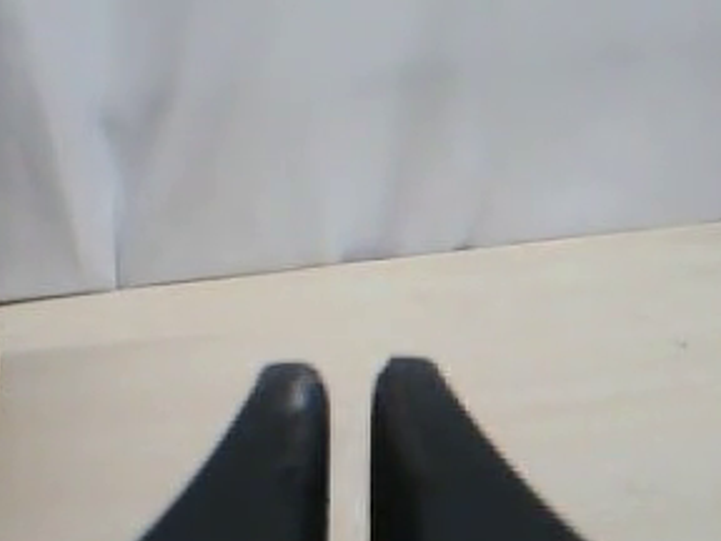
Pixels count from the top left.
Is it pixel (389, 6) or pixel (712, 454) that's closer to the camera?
Pixel (712, 454).
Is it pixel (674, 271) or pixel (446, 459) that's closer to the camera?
Pixel (446, 459).
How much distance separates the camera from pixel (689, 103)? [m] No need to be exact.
0.69 meters.
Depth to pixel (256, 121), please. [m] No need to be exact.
0.65 meters.
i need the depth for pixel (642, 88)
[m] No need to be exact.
0.68 meters.
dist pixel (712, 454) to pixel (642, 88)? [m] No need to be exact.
0.23 meters.
